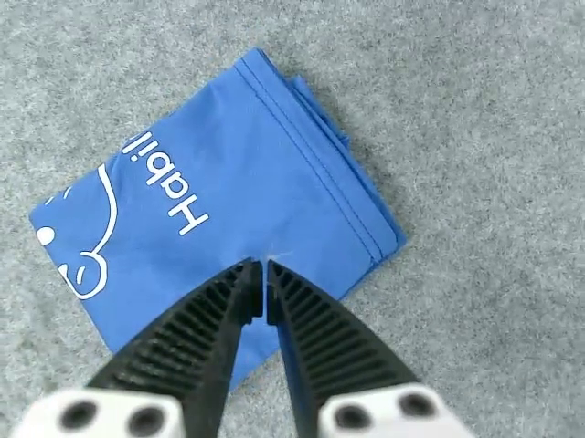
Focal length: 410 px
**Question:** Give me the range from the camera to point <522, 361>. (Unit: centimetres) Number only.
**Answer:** 25

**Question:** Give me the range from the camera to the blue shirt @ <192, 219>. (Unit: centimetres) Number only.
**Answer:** 24

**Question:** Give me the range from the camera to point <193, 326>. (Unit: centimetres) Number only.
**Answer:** 10

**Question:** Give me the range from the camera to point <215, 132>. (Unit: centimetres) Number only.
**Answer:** 24

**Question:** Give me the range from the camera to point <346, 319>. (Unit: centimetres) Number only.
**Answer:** 10

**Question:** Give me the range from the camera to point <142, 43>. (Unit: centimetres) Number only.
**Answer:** 27

